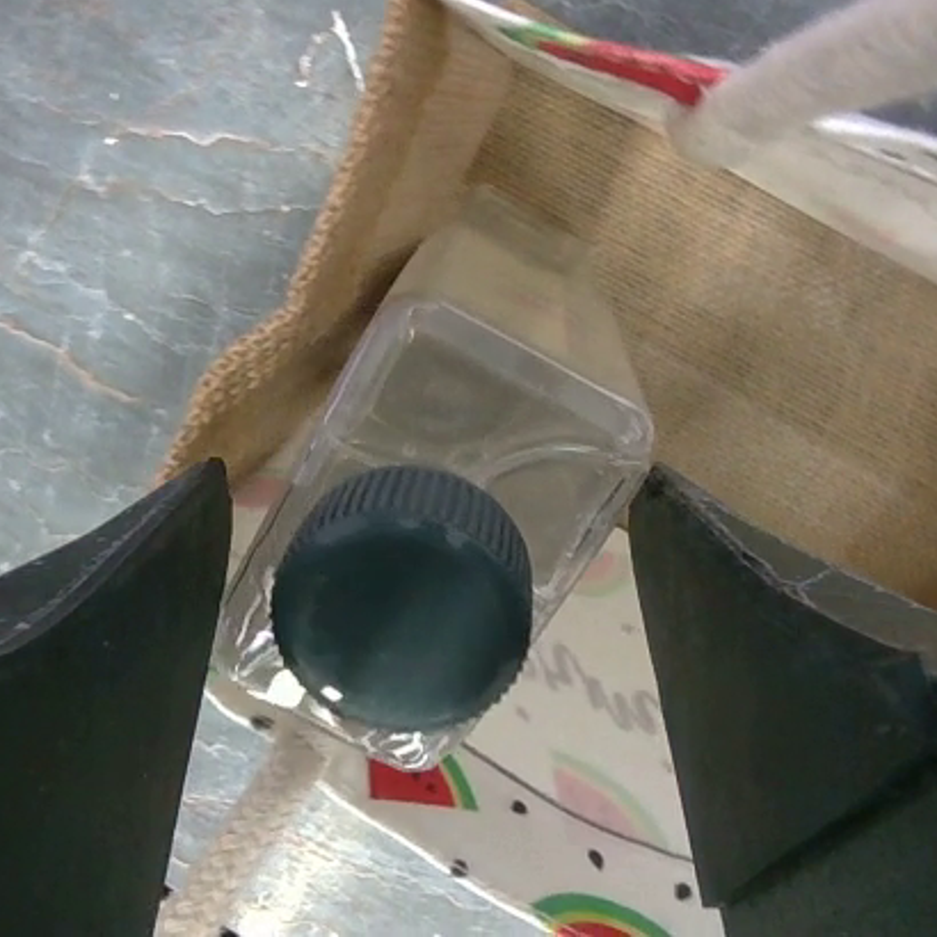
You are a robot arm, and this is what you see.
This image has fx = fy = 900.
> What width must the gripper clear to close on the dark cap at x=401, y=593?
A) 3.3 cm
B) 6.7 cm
A
